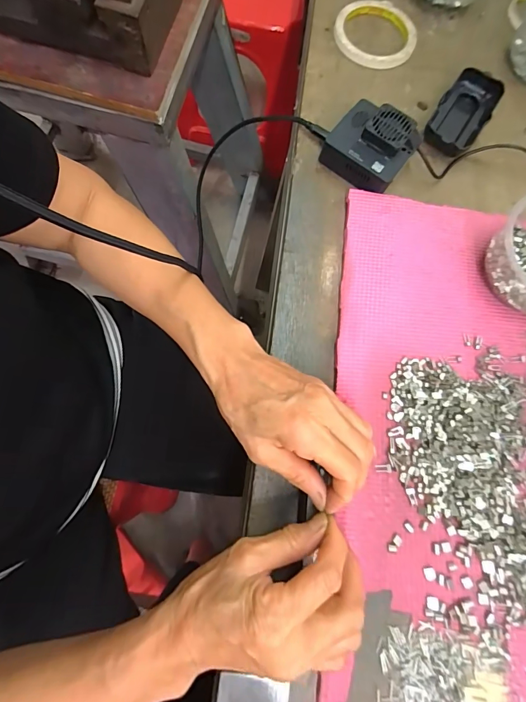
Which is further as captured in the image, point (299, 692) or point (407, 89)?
point (407, 89)

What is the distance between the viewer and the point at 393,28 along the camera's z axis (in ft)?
1.329

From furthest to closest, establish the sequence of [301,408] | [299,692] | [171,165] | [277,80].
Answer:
[277,80] > [171,165] > [299,692] > [301,408]

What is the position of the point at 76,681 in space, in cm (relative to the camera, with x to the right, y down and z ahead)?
(-11.4, 19.5, 26.1)

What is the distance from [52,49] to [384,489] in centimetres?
59.1

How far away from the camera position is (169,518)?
98.1 cm

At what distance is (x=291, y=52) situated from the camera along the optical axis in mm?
709

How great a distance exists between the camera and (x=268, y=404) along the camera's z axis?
26.2cm

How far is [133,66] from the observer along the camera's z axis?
0.392 m

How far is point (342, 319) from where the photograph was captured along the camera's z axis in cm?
34.5

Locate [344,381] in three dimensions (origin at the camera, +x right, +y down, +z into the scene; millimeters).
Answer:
(70, 22, 337)

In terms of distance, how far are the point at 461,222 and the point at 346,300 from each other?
0.477ft

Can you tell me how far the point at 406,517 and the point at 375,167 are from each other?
1.005 ft

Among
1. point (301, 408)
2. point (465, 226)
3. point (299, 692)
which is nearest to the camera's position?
point (301, 408)

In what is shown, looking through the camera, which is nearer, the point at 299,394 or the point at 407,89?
the point at 299,394

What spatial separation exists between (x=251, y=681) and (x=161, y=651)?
8.5 cm

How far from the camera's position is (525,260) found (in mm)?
347

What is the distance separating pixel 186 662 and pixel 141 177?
559 mm

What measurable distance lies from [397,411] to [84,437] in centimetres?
30.5

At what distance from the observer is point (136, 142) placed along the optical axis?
46.6 centimetres

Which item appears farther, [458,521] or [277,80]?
[277,80]

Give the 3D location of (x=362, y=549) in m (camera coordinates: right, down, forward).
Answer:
(0.075, 0.145, 0.318)

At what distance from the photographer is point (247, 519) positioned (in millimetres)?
323
